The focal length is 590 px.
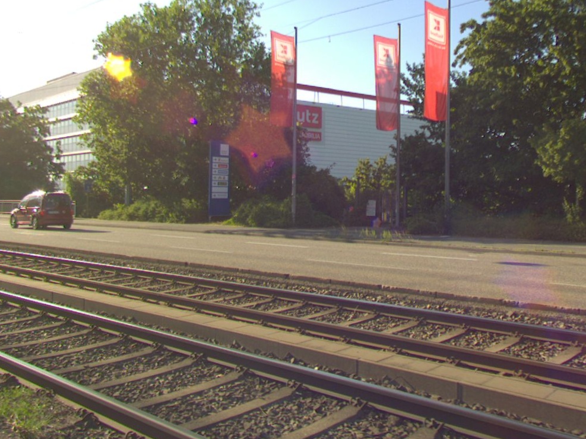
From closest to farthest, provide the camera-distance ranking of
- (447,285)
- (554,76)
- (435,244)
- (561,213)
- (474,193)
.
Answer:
(447,285) < (435,244) < (554,76) < (561,213) < (474,193)

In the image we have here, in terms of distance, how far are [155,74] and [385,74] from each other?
43.2 feet

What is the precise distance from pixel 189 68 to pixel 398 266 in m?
23.9

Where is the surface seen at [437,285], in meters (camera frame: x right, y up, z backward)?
(2.64, -1.16, -10.81)

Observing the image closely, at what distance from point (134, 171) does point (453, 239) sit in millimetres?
25036

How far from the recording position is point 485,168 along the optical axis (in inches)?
1048

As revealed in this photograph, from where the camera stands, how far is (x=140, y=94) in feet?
104

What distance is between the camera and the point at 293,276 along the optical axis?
12.0 m

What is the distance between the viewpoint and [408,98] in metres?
31.6

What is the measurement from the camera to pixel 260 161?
38674 millimetres

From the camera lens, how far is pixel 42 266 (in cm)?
1500

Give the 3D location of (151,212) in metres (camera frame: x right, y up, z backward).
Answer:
(-8.81, 0.47, -37.54)

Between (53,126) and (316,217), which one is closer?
(316,217)

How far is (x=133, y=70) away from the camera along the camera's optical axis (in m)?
33.0

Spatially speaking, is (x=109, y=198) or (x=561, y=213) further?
(x=109, y=198)

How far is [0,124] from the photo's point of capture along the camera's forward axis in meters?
71.3

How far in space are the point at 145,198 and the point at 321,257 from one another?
102ft

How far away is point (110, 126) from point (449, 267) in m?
30.0

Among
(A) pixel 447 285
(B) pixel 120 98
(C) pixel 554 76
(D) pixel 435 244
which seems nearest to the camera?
(A) pixel 447 285

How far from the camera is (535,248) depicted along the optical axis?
18.7 metres

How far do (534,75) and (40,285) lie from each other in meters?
25.8

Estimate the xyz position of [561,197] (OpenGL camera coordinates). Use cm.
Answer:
(1159, 93, -2507)
